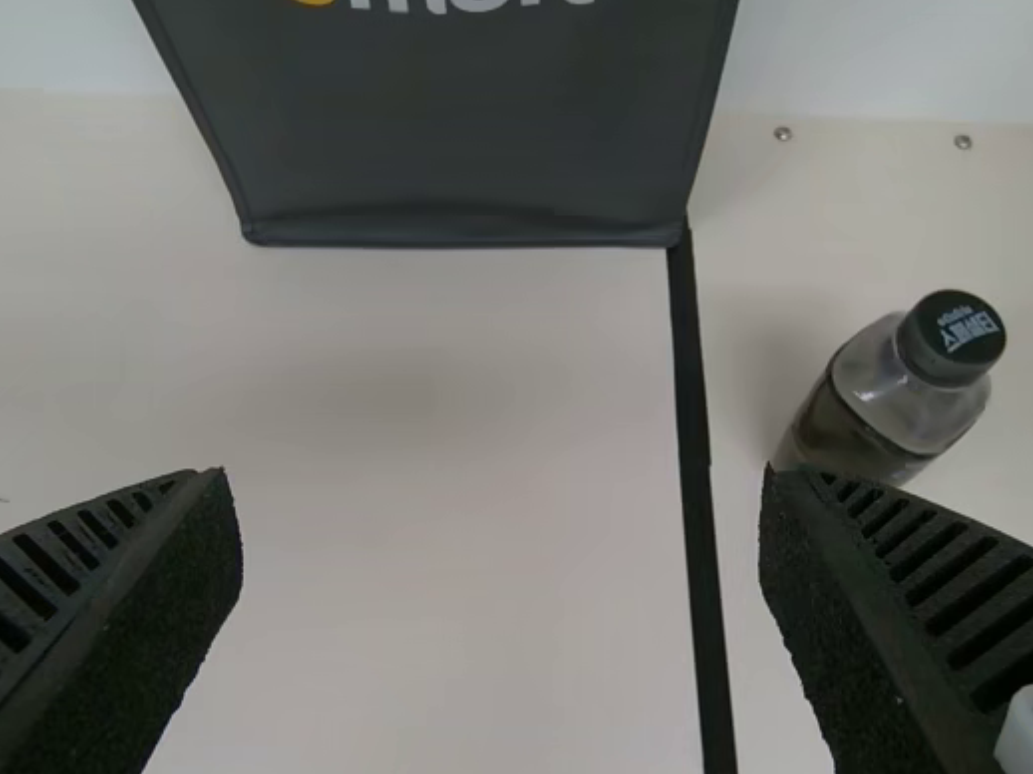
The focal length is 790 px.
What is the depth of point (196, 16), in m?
0.375
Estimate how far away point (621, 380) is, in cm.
49.3
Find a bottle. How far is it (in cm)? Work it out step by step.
Position in the image: (884, 403)
Endpoints: (832, 355), (961, 434)
Apparent size = √((961 - 832)² + (434 - 355)²) = 151 px
Physical size ≈ 6.7 cm
Depth = focal length · physical size / apparent size = 790 · 6.7 / 151 = 35.1 cm
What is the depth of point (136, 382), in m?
0.477
